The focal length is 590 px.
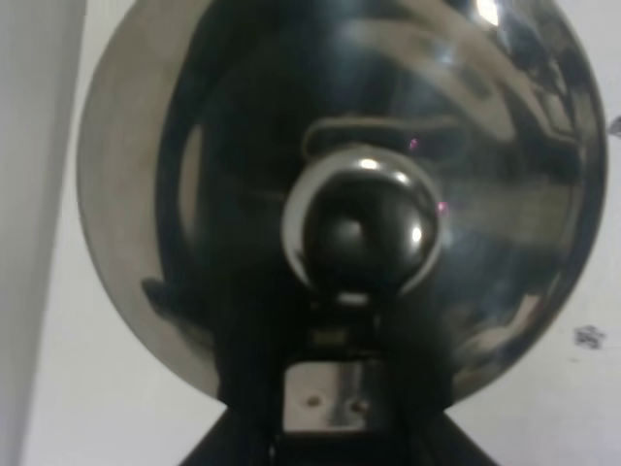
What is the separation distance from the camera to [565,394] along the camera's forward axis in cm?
24.2

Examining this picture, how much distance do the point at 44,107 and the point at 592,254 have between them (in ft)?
0.96

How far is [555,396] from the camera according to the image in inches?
9.60

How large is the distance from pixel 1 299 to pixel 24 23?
0.551 ft

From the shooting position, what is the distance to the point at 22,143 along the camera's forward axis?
340 millimetres

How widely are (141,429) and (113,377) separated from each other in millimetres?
35

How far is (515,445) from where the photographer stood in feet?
0.83

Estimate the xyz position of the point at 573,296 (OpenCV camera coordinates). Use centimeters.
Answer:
(10.2, 2.3, 23.5)

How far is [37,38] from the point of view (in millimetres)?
326

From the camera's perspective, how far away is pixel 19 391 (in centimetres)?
38.8

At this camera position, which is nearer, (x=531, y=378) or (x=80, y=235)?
(x=531, y=378)

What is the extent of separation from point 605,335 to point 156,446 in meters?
0.25

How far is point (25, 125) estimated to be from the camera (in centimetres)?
33.7

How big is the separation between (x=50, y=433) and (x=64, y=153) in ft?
0.59

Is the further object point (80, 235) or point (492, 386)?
point (80, 235)

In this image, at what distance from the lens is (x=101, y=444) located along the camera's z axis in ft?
1.18

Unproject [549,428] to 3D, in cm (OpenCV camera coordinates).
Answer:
(9.7, 7.9, 24.7)

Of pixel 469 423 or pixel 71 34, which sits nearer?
pixel 469 423

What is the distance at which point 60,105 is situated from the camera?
0.33 m

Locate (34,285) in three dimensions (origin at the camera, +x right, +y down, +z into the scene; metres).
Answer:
(-0.175, 0.030, 0.369)
